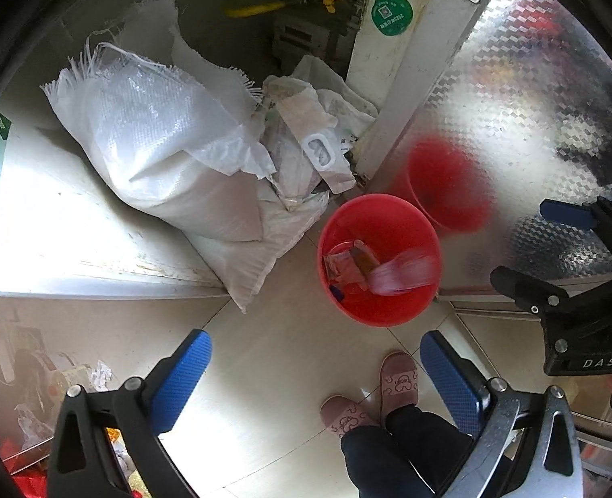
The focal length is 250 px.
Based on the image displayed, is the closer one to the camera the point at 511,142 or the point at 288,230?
the point at 511,142

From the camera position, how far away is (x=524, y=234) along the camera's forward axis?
0.221 metres

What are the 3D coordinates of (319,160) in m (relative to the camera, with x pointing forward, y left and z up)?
(0.408, -0.022, 0.153)

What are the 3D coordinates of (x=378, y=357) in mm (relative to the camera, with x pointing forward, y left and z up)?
(591, -192, -286)

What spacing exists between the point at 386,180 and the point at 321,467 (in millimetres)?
797

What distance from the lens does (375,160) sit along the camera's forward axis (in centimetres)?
38.6

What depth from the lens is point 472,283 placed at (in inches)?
15.99

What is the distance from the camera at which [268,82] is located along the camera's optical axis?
265mm

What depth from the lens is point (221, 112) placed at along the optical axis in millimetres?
187

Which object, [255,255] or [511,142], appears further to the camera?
[255,255]

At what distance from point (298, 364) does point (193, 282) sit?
385 millimetres

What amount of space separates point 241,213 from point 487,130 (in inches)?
13.84

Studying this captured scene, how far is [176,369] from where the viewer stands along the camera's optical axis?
7.4cm

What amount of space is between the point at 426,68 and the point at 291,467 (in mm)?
926

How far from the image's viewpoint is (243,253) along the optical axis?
1.521ft

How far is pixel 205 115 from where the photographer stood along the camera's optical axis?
176mm

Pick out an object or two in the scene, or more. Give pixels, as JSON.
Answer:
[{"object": "reflective patterned metal door", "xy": [511, 109]}, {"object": "purple label", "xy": [403, 272]}, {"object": "white ledge", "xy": [48, 230]}, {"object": "red bucket", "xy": [391, 311]}]

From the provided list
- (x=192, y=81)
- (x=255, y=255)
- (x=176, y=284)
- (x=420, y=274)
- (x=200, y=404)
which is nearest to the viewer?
(x=192, y=81)
